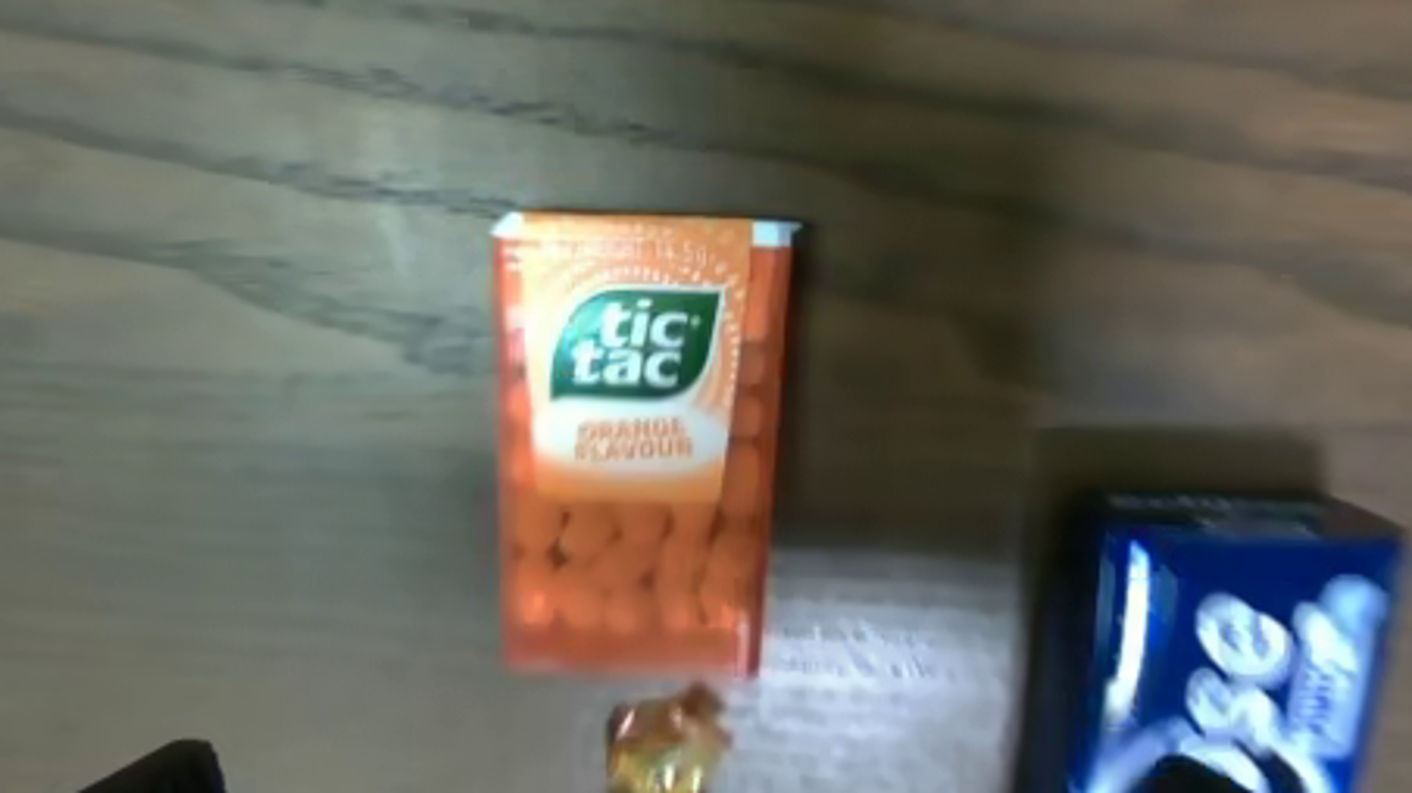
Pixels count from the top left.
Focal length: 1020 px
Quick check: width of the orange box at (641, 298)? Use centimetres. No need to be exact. The orange box at (641, 298) has a width of 4 centimetres.
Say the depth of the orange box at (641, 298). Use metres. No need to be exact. The z-distance from the camera to the orange box at (641, 298) is 0.13 metres.
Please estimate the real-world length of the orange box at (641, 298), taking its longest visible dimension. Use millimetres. At its longest, the orange box at (641, 298) measures roughly 64 millimetres.
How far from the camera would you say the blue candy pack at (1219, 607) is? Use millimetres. The blue candy pack at (1219, 607) has a depth from the camera of 130 millimetres.
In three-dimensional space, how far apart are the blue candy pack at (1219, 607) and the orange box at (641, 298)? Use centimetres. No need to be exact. The segment joining the blue candy pack at (1219, 607) and the orange box at (641, 298) has a length of 8 centimetres.
